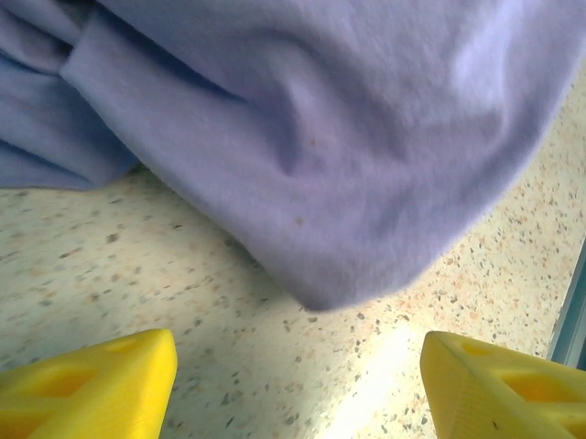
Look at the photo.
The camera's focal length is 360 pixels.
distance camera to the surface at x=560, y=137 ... 0.246 m
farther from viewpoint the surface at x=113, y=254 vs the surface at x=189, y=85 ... the surface at x=113, y=254
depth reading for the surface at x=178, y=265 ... 0.140 m
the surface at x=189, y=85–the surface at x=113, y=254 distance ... 0.071 m
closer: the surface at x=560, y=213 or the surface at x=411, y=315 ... the surface at x=411, y=315
